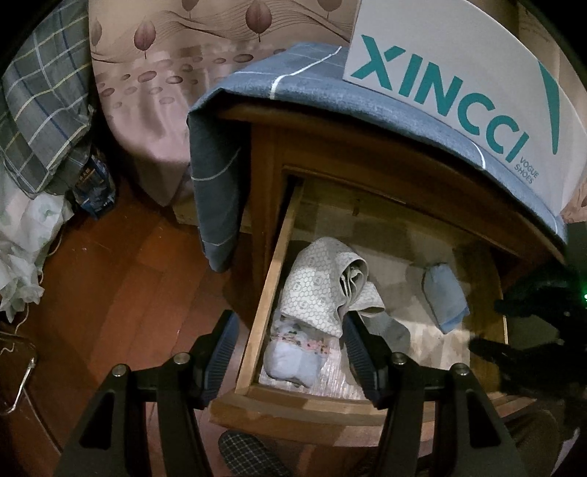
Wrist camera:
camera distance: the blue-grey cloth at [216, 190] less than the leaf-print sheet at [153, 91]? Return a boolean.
true
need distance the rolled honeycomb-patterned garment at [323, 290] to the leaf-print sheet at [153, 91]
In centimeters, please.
About 54.6 centimeters, straight-line.
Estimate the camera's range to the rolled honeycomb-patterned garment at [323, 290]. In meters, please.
Around 0.203 meters.
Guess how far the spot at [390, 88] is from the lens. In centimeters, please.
11.9 centimeters, roughly.
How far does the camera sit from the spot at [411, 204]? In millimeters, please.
That's 183 millimeters.
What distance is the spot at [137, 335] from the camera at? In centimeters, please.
About 42.8 centimeters.
